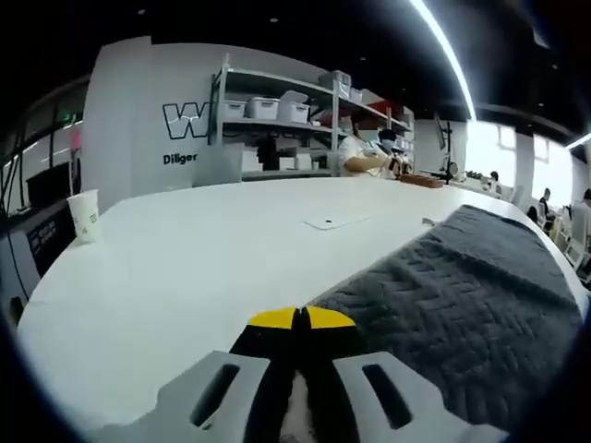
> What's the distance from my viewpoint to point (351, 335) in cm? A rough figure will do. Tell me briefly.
It's about 7 centimetres away.
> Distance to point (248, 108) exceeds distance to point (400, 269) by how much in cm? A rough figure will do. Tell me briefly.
Point (248, 108) sits 159 centimetres further back.
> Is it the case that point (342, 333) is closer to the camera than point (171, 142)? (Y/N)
Y
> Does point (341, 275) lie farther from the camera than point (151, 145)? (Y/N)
N
